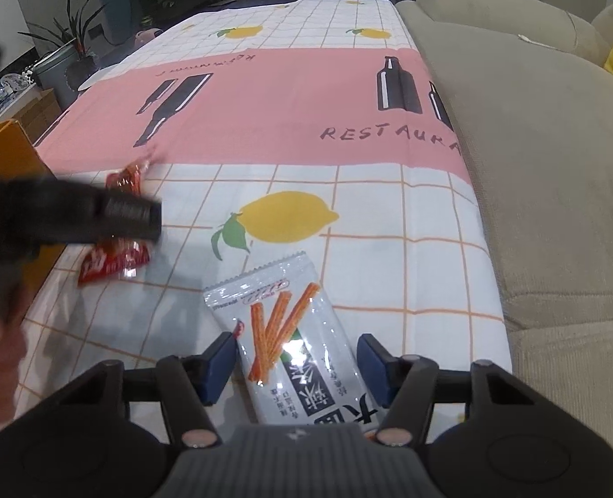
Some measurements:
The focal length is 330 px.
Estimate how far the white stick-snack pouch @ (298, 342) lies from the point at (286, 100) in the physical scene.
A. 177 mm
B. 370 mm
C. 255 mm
C. 255 mm
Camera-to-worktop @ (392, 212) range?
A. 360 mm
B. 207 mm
B. 207 mm
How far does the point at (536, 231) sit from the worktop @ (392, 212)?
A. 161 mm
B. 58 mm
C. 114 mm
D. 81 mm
C. 114 mm
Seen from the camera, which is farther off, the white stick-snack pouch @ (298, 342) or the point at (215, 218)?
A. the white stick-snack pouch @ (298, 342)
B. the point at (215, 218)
B. the point at (215, 218)
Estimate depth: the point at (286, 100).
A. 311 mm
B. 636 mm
A. 311 mm
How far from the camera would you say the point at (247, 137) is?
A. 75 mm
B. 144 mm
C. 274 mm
C. 274 mm
